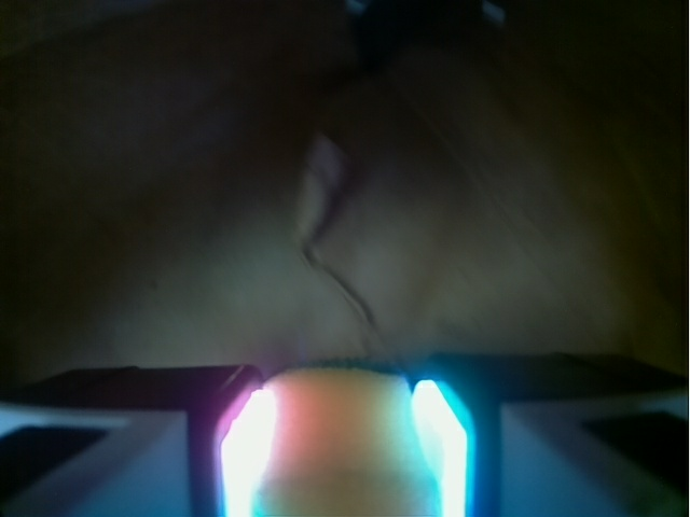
more distant of the spot at pixel 508,63 / the spot at pixel 83,304: The spot at pixel 83,304.
range the spot at pixel 270,159 to the spot at pixel 290,129: 0.010 m.
viewer distance to the spot at pixel 565,169: 0.091 m.
the spot at pixel 469,80 depth from viewpoint: 0.089 m.
depth to the spot at pixel 290,129: 0.102 m.
